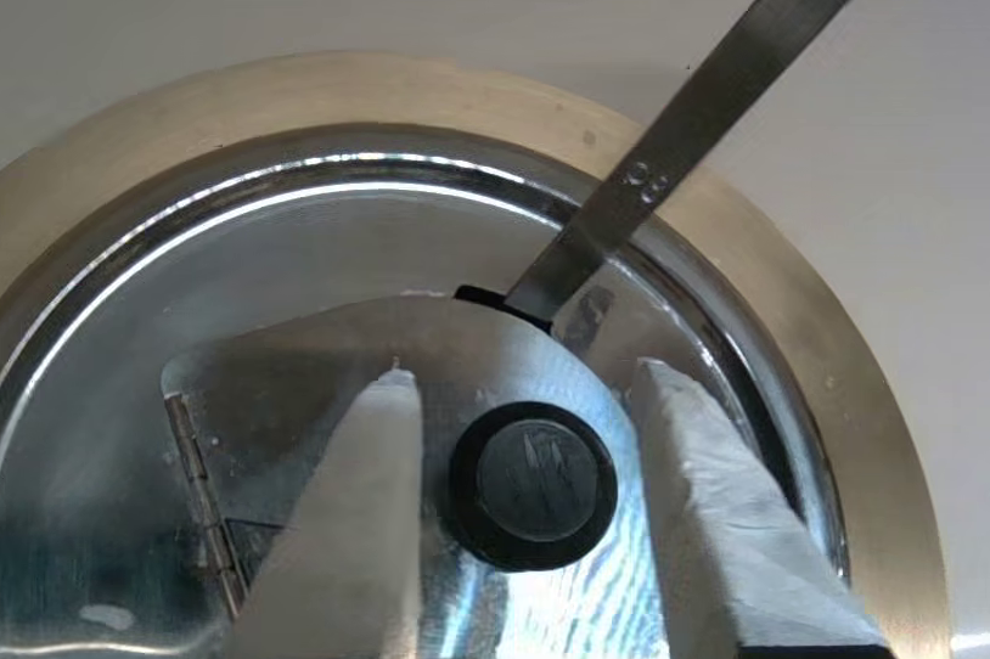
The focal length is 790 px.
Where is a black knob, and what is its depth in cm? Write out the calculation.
Position in the image: (533, 483)
Edges: (448, 486), (617, 486)
Span in pixels = 617 - 448 = 169 px
Actual span ≈ 4.3 cm
Depth = focal length · actual span / span in pixels = 790 · 4.3 / 169 = 20.1 cm
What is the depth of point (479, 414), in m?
0.22
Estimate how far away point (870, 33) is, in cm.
29.3
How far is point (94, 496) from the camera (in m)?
0.21
